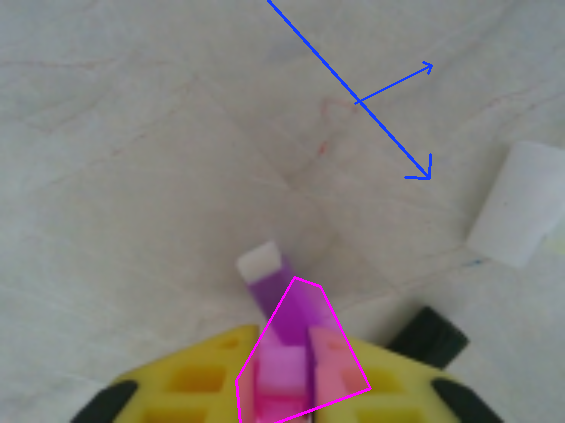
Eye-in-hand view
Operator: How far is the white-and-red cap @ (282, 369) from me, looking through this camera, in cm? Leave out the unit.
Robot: 7
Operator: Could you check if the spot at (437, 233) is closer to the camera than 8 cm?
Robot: No
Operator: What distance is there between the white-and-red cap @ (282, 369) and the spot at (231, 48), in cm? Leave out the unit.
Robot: 8
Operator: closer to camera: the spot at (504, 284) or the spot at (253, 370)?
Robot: spot at (253, 370)
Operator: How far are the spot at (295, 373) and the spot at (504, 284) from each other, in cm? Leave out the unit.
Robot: 7
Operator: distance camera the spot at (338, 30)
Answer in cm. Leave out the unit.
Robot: 9
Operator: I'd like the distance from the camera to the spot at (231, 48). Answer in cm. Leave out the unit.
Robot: 9
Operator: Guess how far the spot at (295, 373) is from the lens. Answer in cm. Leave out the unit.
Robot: 7
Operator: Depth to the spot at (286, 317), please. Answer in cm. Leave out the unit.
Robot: 10
